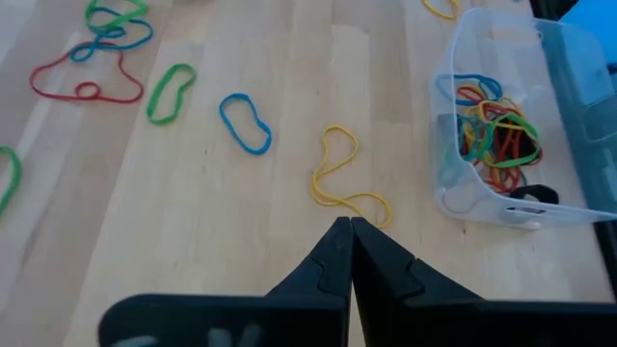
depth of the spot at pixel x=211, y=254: 0.26 m
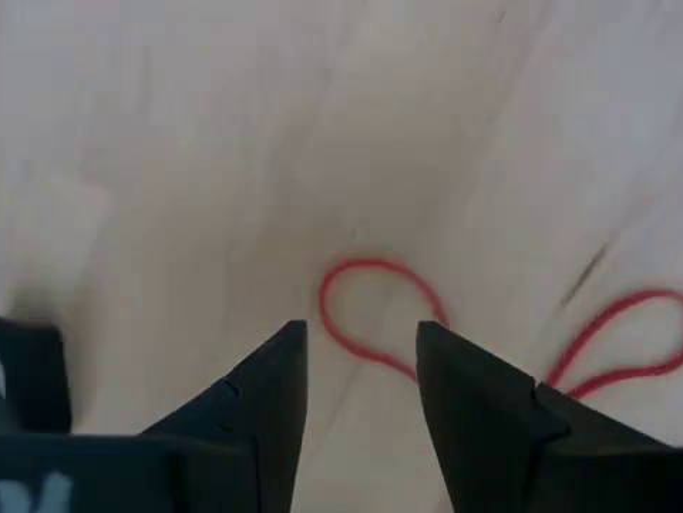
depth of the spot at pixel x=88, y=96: 0.13 m
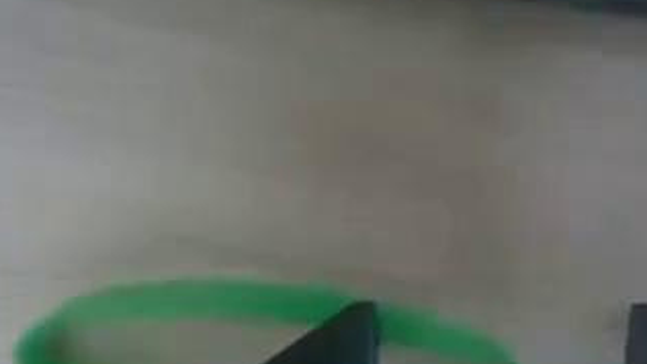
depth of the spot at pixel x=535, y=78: 0.10 m
